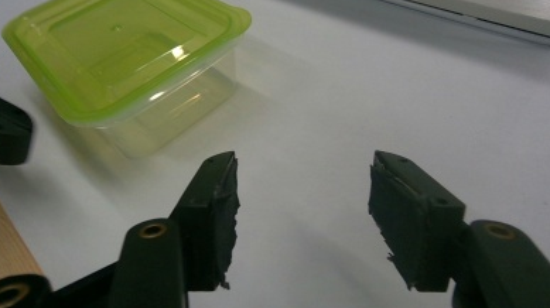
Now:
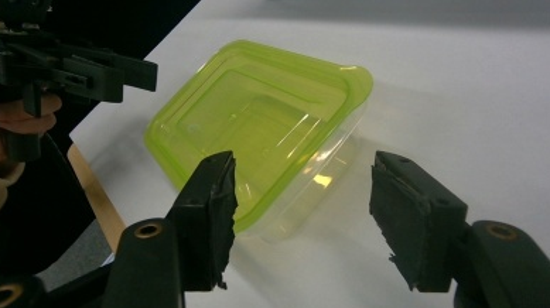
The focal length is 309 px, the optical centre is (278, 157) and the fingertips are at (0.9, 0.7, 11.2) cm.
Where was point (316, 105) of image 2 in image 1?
[195, 33]
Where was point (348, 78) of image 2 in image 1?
[232, 16]
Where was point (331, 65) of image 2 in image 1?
[221, 4]
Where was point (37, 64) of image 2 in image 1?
out of view
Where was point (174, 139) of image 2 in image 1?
[47, 43]
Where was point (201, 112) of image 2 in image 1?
[85, 23]
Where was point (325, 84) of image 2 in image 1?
[210, 18]
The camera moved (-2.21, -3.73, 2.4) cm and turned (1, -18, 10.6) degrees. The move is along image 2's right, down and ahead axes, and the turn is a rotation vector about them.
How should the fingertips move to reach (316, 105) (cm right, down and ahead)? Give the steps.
Match in image 1: (195, 33)
Lens distortion: small
Corrected for the turn = (195, 33) rotated by (-1, 18, -10.6) degrees = (274, 52)
Parallax in y = 52 - 105 = -53 px
Pixels from centre = 52 - 157 = -105 px
Depth = (focal length × move down - pixels from centre × move ahead) / parallax = (309 × (-3.73) - (-105) × 2.4) / (-53) = (-1152.57 - (-252)) / (-53) = -900.57 / (-53) = 17.0 cm
Right of the camera = (x - centre x) × depth / focal length = (316 - 278) × 17.0 / 309 = 2.1 cm
Down from the camera = (y - centre y) × depth / focal length = (105 - 157) × 17.0 / 309 = -2.9 cm
From the fingertips = (right, down, depth) - fingertips = (2.1, -2.9, 17.0) - (0.9, 0.7, 11.2) = (1.2, -3.6, 5.8) cm
Would the fingertips close on that exact spot? no
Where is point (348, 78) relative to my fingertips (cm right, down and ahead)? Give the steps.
Match in image 1: (232, 16)
Lens distortion: small
Corrected for the turn = (232, 16) rotated by (-1, 18, -10.6) degrees = (305, 26)
Parallax in y = 26 - 78 = -52 px
Pixels from centre = 26 - 157 = -131 px
Depth = (focal length × move down - pixels from centre × move ahead) / parallax = (309 × (-3.73) - (-131) × 2.4) / (-52) = (-1152.57 - (-314.4)) / (-52) = -838.17 / (-52) = 16.1 cm
Right of the camera = (x - centre x) × depth / focal length = (348 - 278) × 16.1 / 309 = 3.6 cm
Down from the camera = (y - centre y) × depth / focal length = (78 - 157) × 16.1 / 309 = -4.1 cm
From the fingertips = (right, down, depth) - fingertips = (3.6, -4.1, 16.1) - (0.9, 0.7, 11.2) = (2.7, -4.8, 4.9) cm
Would the fingertips close on that exact spot? no
